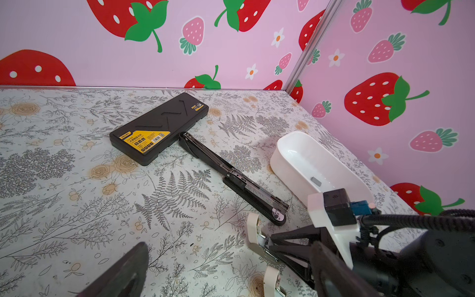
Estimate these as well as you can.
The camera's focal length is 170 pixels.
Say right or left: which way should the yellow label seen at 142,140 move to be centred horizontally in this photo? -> right
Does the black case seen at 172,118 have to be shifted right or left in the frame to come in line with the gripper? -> right
